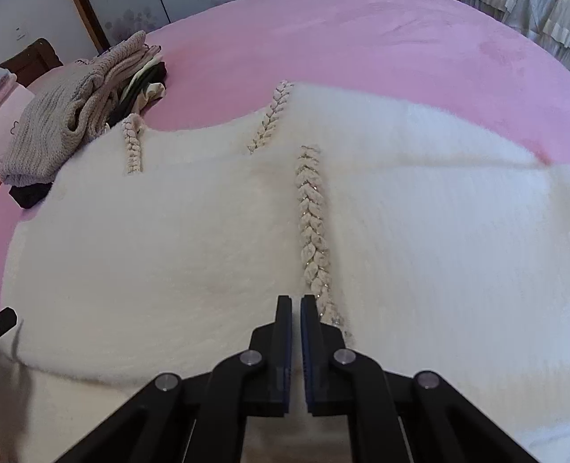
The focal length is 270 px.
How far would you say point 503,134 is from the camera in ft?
0.555

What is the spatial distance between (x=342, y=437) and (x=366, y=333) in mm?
50

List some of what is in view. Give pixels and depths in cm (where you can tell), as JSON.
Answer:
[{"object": "large fluffy white cardigan", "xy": [214, 237], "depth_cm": 15.8}, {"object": "white frilled cover", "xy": [561, 2]}]

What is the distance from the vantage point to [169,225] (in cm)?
17.0

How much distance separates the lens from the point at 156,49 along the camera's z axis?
402 mm

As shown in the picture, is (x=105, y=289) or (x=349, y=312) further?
(x=105, y=289)

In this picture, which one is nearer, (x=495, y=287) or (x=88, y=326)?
(x=495, y=287)

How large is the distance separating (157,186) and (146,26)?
2229 millimetres

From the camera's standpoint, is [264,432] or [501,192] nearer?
[264,432]

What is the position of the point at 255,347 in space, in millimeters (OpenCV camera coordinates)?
(-11, 41, 90)

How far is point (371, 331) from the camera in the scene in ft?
0.379

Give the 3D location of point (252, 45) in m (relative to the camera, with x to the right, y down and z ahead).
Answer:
(-0.060, -0.332, 0.401)

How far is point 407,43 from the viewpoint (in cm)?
29.5

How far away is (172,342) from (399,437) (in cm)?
11.9

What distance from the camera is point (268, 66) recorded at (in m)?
0.318

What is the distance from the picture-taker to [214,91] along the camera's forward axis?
31.4cm

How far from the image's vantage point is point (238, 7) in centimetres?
75.4

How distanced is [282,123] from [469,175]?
0.148 m
